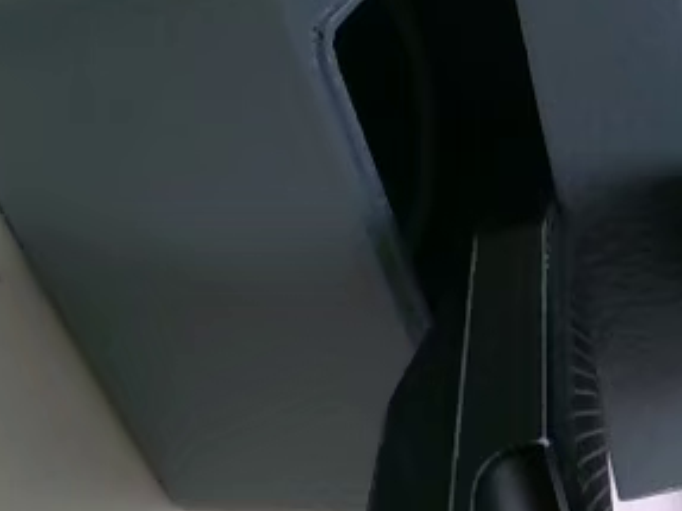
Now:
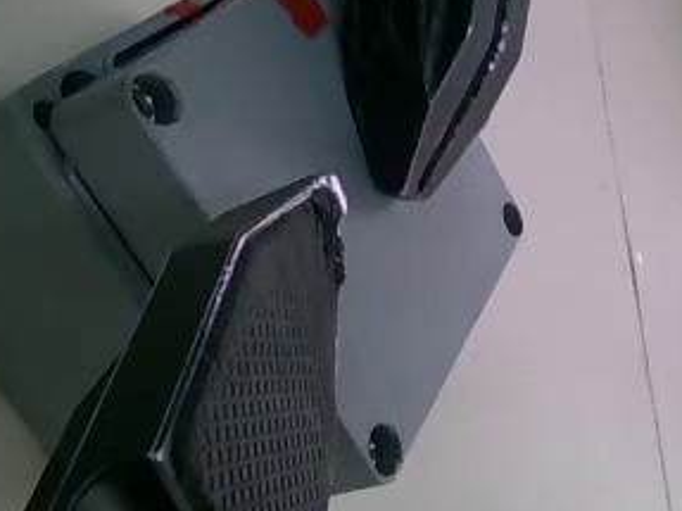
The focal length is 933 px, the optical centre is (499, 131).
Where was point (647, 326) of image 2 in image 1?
hidden
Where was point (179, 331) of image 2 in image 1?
on the gripper
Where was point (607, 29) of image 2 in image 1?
out of view
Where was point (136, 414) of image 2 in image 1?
on the gripper
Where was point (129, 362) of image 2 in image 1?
on the gripper
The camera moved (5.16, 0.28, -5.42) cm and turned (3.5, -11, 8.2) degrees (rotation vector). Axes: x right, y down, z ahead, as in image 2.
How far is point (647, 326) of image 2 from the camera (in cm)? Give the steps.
Same point in image 1: hidden, so can't triangulate
Estimated depth ≈ 36.1 cm
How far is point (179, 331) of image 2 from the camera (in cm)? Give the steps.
Same point in image 1: it moves with the camera, so can't triangulate
Estimated depth ≈ 7.1 cm
